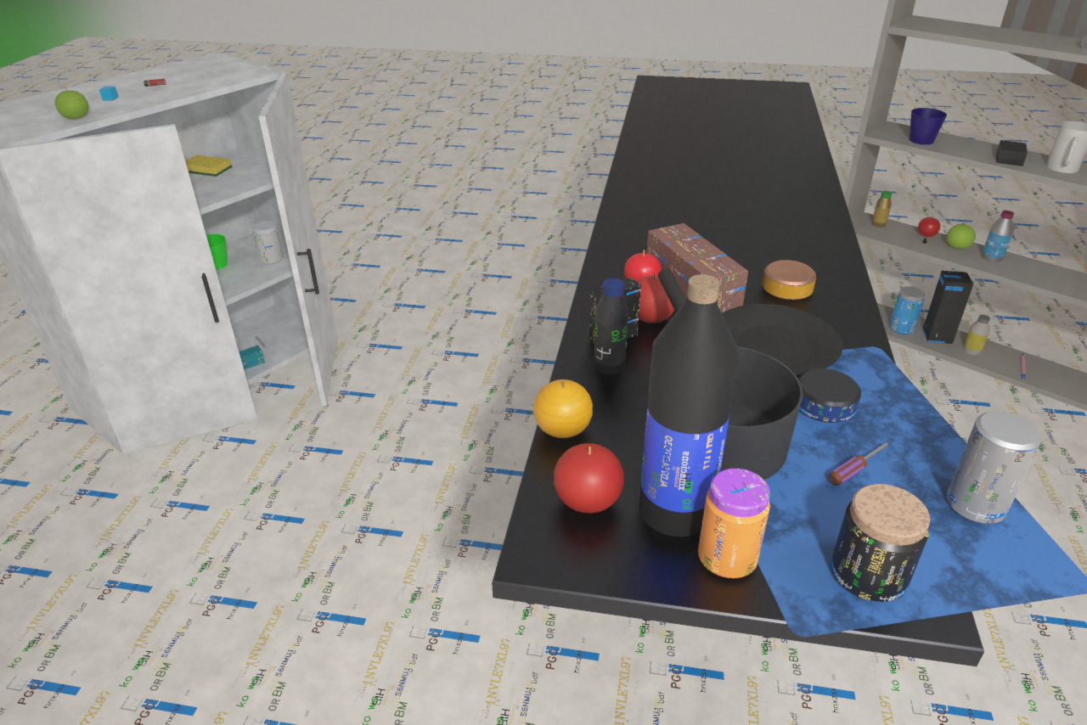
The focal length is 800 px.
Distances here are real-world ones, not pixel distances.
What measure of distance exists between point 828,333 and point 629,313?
308 mm

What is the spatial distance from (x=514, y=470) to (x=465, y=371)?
45.9cm

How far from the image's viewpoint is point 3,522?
1.910 m

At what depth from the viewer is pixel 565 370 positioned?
1184 millimetres

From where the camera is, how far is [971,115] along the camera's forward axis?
4.222 meters

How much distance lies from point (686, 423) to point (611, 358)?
34.7 centimetres

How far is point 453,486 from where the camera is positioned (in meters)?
1.995

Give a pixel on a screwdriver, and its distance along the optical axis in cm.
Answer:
(852, 467), 98.3 cm

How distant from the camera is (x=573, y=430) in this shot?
1029 millimetres

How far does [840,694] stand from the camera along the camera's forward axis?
5.013 feet

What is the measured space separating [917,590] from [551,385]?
48.1cm

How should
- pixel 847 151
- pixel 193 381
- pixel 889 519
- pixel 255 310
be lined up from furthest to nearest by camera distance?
pixel 847 151, pixel 255 310, pixel 193 381, pixel 889 519

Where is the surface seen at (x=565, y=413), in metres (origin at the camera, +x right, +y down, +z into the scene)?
(0.028, 0.065, 1.015)

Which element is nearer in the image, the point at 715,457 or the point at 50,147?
the point at 715,457

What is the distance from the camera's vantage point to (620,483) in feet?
3.030

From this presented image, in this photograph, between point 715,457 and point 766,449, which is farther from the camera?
point 766,449

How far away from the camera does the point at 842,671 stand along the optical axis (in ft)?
5.148

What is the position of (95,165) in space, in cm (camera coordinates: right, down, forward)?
(-95.9, -42.1, 171.0)
